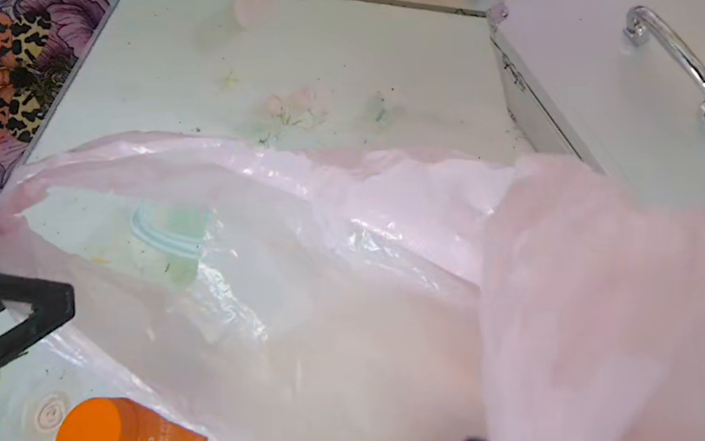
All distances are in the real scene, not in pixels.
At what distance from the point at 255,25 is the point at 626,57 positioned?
47.4 cm

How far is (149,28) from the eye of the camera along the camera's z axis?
0.774m

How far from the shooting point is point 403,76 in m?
0.624

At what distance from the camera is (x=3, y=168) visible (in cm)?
82.3

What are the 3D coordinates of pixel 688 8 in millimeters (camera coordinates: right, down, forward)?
(240, -140, 364)

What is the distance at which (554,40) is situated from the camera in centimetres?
39.7

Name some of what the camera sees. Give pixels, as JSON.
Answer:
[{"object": "silver case", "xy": [691, 90]}]

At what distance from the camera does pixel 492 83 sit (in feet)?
1.915

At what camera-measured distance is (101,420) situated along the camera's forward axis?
495 mm

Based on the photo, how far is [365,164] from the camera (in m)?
0.193

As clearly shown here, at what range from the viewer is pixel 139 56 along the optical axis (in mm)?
763

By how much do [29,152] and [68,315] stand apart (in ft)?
1.807

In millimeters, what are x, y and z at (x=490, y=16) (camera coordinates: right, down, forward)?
(106, -145, 423)
